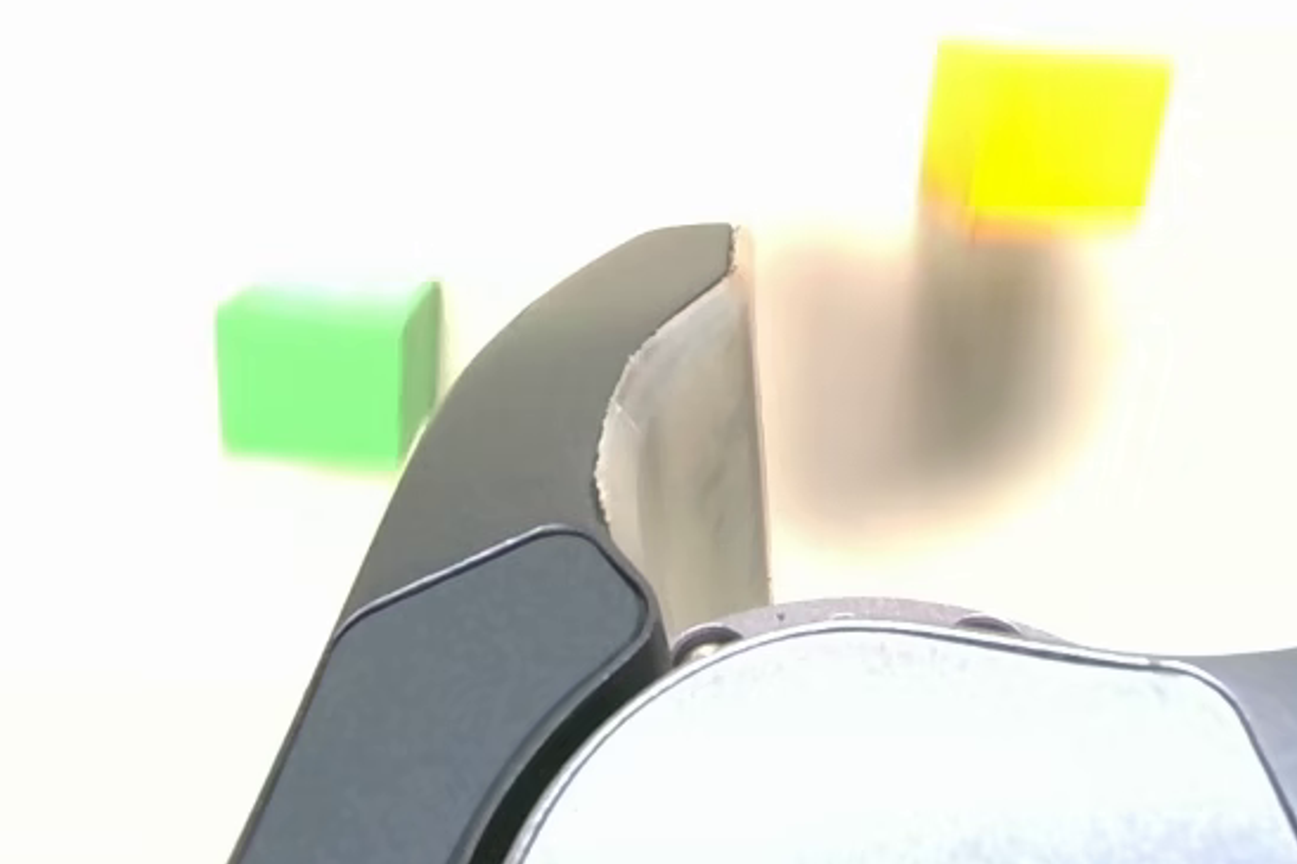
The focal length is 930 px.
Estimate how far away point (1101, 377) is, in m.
0.26
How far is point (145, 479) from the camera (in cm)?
24.9
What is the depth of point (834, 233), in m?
0.24
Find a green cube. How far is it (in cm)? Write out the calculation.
Position in the image: (330, 372)
Endpoints: (219, 381), (439, 375)
Apparent size = √((439 − 219)² + (381 − 375)²) = 220 px
Physical size ≈ 4.8 cm
Distance = focal length × physical size ÷ apparent size = 930 × 4.8 ÷ 220 = 20.3 cm
